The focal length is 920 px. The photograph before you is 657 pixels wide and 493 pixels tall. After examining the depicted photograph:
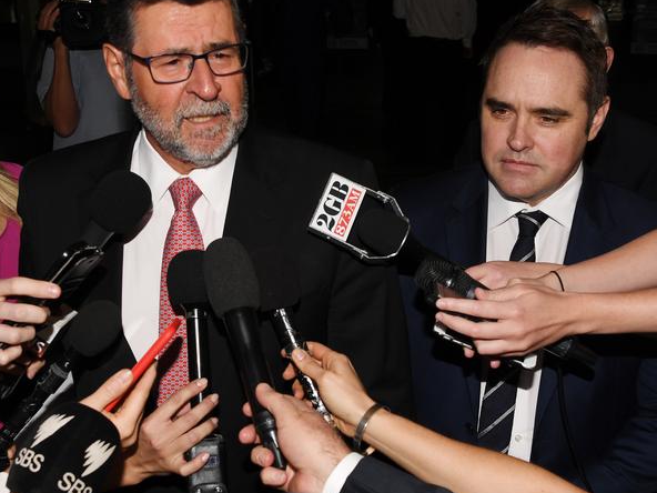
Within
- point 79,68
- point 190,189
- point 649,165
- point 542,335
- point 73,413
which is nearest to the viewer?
point 73,413

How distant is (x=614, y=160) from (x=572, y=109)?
96 cm

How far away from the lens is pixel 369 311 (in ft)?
7.72

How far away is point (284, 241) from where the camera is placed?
2.33m

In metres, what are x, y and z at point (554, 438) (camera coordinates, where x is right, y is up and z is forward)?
(0.57, -0.48, 2.32)

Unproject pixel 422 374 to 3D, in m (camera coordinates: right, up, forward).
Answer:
(0.26, -0.35, 2.52)

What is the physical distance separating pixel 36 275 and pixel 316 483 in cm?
107

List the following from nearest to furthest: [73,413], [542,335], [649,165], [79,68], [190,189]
[73,413]
[542,335]
[190,189]
[649,165]
[79,68]

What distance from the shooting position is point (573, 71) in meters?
2.43

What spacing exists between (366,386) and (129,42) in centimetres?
106

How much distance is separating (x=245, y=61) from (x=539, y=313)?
974 millimetres

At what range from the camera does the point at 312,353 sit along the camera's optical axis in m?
1.94

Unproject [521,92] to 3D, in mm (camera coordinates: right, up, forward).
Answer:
(509, 406, 2424)

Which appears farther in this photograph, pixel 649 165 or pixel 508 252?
pixel 649 165

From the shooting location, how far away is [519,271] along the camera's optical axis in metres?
2.26

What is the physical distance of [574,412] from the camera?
2326 mm

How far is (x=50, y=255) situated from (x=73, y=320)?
477mm

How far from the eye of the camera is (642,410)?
2391mm

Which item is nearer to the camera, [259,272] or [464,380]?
[259,272]

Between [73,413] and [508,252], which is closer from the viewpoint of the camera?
[73,413]

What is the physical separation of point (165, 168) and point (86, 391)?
0.60 meters

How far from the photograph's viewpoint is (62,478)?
1511 millimetres

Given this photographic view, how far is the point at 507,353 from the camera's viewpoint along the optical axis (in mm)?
1998
